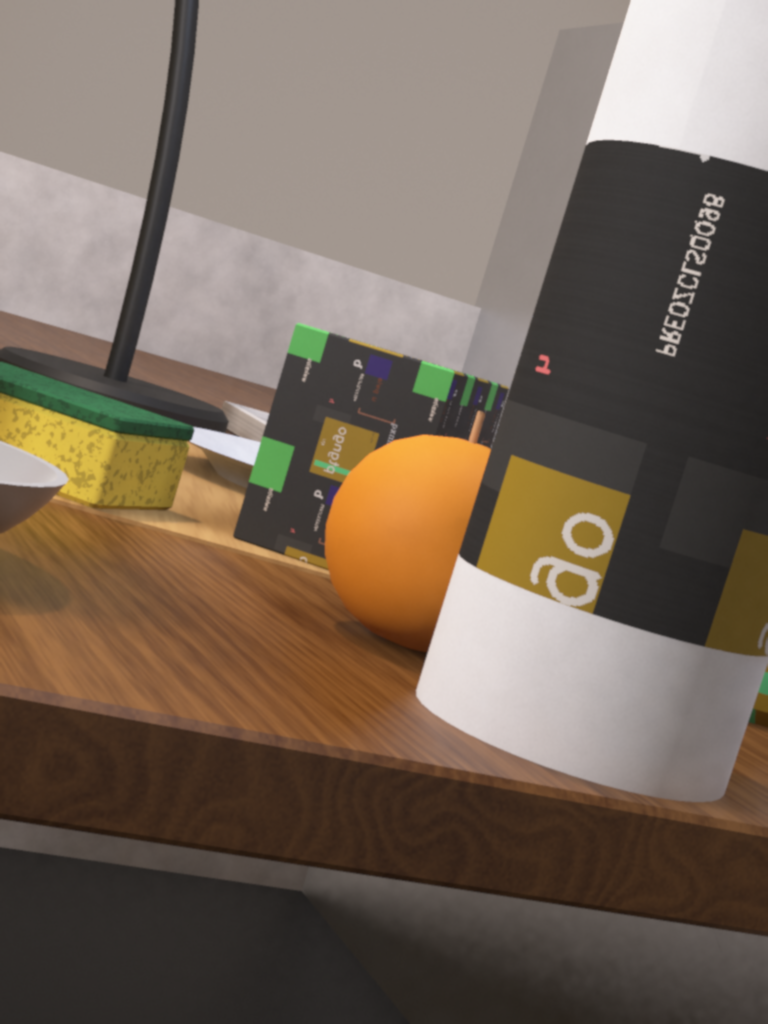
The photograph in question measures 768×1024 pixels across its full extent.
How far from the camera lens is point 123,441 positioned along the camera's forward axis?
60.5 centimetres

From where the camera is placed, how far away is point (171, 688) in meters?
0.380

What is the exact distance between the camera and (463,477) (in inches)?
19.61

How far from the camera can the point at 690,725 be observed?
42.0 cm

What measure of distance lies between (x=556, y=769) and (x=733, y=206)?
0.474 feet

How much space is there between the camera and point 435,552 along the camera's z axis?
0.491m

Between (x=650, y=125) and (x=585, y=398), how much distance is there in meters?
0.069

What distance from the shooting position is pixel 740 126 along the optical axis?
402 millimetres

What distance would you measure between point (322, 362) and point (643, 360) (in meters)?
0.235

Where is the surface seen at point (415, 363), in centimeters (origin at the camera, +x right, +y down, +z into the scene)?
(1.2, -5.5, 61.8)

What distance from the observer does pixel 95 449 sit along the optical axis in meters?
0.602

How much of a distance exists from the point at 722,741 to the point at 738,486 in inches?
2.68

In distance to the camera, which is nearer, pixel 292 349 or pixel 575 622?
pixel 575 622

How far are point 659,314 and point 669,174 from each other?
0.034m

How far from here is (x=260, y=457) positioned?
0.634m

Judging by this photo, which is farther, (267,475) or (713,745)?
(267,475)

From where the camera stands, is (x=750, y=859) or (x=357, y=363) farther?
(x=357, y=363)

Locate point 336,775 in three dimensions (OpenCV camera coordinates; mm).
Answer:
(-11, 59, 372)

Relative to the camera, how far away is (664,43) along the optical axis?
415 millimetres

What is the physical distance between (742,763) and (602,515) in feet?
0.424

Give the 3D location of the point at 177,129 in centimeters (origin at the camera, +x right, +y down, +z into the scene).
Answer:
(-12.7, -23.5, 102.6)
